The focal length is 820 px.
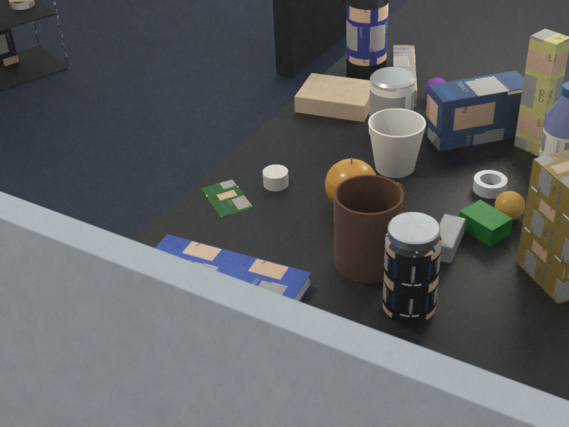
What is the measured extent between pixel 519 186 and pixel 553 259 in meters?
0.252

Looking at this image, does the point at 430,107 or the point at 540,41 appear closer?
the point at 540,41

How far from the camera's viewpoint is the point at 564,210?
0.986 meters

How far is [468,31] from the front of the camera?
1727 millimetres

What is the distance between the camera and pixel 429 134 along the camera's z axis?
1.382 meters

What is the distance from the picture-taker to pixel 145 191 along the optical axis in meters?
2.381

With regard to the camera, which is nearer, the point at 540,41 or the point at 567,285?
the point at 567,285

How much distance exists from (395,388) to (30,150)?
94.24 inches

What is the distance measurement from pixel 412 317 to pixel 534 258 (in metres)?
0.191

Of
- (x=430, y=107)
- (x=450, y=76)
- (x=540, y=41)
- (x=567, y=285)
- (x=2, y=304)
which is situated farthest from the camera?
(x=450, y=76)

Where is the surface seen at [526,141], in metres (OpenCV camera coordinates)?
(0.395, -0.118, 1.334)

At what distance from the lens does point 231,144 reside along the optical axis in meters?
2.572

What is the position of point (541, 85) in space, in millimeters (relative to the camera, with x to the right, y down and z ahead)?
(398, -199, 1265)

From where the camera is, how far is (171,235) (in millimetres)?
1201

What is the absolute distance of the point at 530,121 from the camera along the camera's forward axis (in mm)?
1312

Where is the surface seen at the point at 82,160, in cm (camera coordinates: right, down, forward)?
(-62.7, -16.4, 253.4)

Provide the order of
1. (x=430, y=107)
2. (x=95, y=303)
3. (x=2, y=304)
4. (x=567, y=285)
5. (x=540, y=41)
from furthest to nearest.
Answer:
(x=430, y=107), (x=540, y=41), (x=567, y=285), (x=2, y=304), (x=95, y=303)

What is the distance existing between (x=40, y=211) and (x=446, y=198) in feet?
2.819

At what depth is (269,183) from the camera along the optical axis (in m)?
1.273

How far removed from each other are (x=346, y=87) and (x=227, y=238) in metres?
0.436

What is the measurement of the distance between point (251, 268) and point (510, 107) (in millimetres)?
539

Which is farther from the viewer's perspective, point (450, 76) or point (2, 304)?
point (450, 76)

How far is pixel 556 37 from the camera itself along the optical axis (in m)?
1.234
